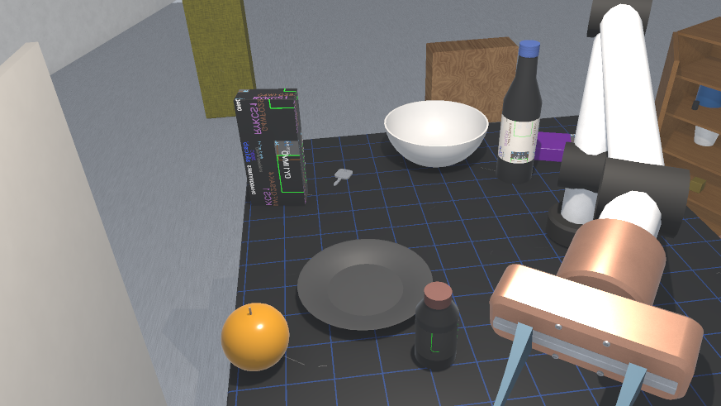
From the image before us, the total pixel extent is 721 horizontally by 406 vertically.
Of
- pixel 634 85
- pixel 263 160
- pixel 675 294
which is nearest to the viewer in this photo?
pixel 634 85

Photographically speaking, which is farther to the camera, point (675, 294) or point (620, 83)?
point (675, 294)

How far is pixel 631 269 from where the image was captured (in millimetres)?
440

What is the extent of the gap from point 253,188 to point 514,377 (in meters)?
0.601

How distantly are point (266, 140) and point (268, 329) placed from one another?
0.342 m

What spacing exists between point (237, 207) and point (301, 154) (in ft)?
5.055

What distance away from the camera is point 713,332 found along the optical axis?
0.691m

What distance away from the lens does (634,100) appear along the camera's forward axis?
596 millimetres

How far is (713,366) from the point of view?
0.650m

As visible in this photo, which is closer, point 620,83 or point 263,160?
point 620,83

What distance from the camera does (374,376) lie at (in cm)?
65.7

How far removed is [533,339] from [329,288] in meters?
0.371

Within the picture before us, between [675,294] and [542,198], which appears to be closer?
[675,294]

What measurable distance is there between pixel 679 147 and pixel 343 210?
1.660 m

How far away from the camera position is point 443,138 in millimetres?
1101

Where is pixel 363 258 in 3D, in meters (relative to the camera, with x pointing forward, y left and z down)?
(0.820, -0.004, 0.078)

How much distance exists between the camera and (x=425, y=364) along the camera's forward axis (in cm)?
66.3

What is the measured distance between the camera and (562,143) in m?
1.036

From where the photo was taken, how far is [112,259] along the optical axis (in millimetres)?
1246

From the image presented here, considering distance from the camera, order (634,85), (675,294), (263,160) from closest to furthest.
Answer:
(634,85) → (675,294) → (263,160)

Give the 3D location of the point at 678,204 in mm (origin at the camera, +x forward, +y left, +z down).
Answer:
(498, -272, 1)

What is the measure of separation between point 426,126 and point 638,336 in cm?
74.7

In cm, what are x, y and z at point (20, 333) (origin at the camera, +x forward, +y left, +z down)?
(84.6, 49.5, 19.0)
